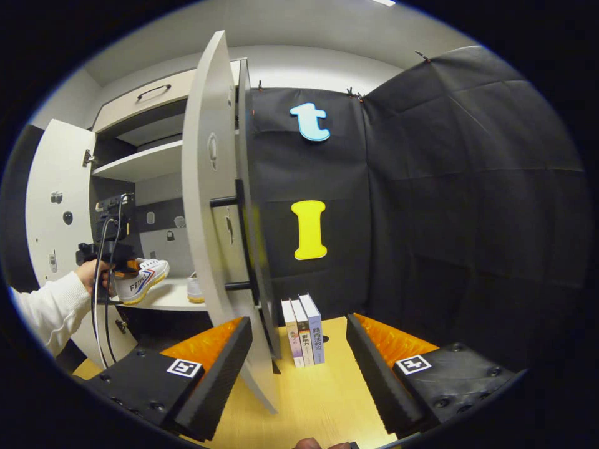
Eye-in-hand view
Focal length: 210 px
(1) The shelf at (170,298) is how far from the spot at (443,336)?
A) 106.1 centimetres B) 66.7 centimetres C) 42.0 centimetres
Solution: A)
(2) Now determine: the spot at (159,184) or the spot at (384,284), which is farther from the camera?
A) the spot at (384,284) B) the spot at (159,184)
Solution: A)
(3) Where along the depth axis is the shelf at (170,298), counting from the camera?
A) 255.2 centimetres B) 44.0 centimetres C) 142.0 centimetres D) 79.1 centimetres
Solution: B)
